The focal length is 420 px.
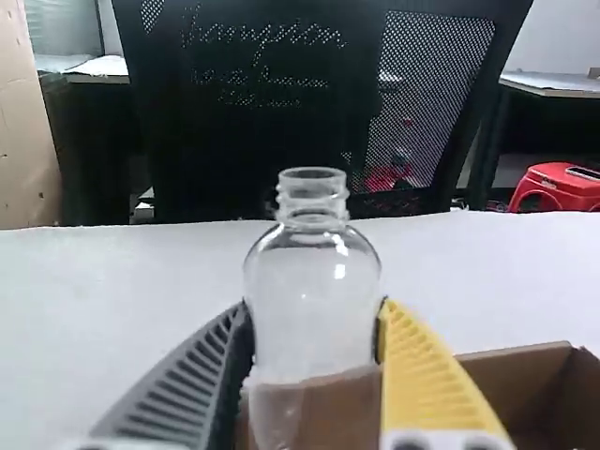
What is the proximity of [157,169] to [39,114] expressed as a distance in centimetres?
85.7

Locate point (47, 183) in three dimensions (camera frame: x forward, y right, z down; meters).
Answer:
(1.208, -0.717, -0.124)

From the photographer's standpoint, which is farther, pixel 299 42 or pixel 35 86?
pixel 35 86

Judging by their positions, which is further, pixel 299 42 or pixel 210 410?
pixel 299 42

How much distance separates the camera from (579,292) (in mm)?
322

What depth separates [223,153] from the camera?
0.541m

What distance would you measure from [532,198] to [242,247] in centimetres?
153.4

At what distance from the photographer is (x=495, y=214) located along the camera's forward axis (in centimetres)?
44.1

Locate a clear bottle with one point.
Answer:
(312, 281)

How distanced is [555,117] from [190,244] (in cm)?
195.4

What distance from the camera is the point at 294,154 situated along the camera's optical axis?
55.2 centimetres

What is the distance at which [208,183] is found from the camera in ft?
1.836

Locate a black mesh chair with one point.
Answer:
(309, 103)

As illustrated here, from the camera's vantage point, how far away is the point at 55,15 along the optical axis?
1.489 metres

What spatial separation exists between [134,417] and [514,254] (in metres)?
0.360

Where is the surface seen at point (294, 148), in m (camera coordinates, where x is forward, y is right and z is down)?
(0.549, -0.006, -0.101)

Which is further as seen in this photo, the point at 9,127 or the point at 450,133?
the point at 9,127

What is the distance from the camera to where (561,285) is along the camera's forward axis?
32.8 centimetres

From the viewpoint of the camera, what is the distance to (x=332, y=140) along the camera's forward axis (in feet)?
1.800
